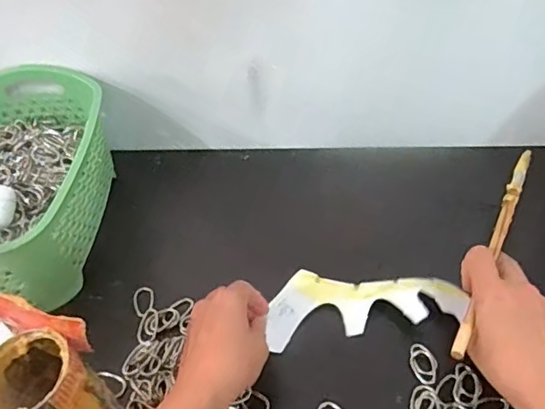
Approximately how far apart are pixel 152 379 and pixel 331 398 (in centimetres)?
15.7

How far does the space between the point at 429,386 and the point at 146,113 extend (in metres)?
0.465

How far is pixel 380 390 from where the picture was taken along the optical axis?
0.454 m

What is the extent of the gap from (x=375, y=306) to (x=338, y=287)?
0.135 ft

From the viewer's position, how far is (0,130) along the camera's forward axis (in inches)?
25.18

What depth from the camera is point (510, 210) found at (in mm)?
511

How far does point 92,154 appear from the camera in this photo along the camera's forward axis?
0.585 metres

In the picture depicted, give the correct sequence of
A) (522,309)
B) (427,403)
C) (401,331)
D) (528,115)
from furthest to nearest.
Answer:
(528,115) > (401,331) > (427,403) > (522,309)

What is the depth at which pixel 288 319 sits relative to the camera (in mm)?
506

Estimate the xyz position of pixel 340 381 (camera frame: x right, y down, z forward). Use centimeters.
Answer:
(5.8, 15.2, 46.4)

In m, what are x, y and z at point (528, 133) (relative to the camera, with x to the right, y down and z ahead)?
(0.293, -0.081, 0.618)

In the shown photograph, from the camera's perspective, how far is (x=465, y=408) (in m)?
0.434

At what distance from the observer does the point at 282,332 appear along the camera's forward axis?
0.499 metres

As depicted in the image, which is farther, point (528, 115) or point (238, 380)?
point (528, 115)

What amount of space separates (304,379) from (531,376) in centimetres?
18.5

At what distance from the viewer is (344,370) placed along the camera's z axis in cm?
47.0

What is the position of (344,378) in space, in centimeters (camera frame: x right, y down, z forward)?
(6.2, 15.0, 46.5)

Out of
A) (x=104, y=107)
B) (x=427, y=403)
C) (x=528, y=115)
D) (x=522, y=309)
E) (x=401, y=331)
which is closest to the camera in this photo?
(x=522, y=309)

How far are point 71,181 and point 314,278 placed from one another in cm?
25.1

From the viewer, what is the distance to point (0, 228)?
0.560m

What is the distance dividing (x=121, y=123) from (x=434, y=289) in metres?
0.436

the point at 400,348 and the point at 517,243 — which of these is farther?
the point at 517,243

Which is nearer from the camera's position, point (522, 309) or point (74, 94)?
point (522, 309)
